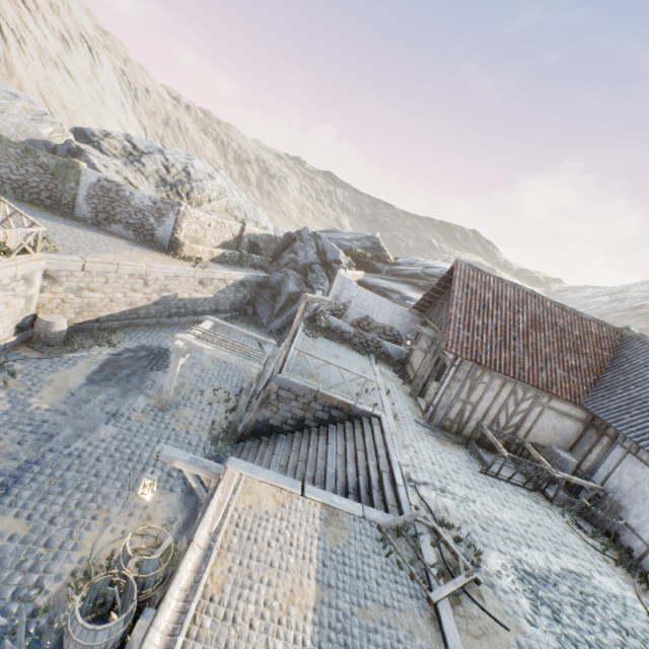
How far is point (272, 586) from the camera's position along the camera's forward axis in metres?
4.91

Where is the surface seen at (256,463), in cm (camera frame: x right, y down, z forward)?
(-223, 455, 1058)

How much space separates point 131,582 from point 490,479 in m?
9.86

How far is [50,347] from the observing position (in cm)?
1307

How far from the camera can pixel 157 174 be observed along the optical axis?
1041 inches

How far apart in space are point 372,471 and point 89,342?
43.5ft

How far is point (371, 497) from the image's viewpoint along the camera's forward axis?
8148 millimetres

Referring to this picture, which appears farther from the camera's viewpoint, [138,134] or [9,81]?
[138,134]

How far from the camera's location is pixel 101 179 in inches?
757

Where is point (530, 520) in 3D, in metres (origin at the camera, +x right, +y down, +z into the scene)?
(5.77, 5.49, 9.08)

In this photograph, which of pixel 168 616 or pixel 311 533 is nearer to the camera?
pixel 168 616

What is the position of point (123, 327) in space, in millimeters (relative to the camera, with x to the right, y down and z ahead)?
(-10351, 130, 16688)

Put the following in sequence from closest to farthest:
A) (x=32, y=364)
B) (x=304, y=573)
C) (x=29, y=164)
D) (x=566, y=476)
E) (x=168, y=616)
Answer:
(x=168, y=616) → (x=304, y=573) → (x=566, y=476) → (x=32, y=364) → (x=29, y=164)

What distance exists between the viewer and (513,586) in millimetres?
6680

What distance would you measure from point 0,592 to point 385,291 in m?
23.6

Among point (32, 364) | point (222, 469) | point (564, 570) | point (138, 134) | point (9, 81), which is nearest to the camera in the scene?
point (222, 469)

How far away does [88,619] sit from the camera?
245 inches

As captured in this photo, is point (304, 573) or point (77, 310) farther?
point (77, 310)

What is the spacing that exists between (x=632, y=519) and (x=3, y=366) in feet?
67.8

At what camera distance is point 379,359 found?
17406 millimetres

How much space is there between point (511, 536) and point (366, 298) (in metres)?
11.9

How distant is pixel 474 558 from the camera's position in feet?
22.9

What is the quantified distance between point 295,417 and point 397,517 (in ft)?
18.0
